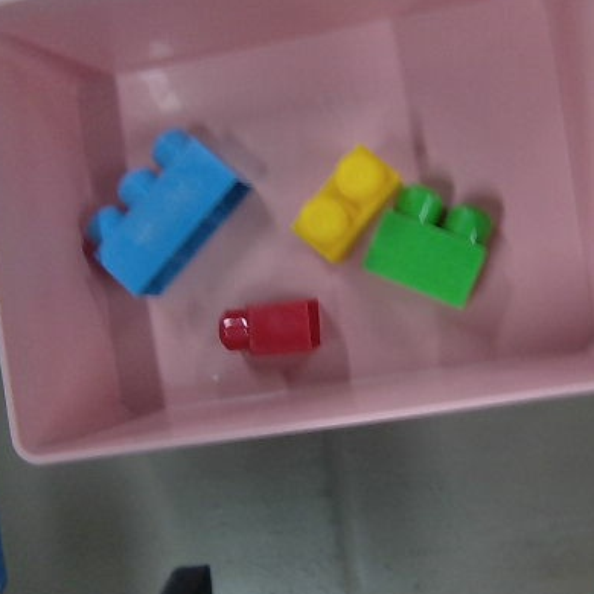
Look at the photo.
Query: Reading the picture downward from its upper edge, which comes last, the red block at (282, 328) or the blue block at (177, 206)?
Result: the red block
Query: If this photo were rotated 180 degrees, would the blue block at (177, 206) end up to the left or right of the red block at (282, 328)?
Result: right
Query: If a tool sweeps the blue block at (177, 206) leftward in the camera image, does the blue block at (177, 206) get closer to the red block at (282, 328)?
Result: no
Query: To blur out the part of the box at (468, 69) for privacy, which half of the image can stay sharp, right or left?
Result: left
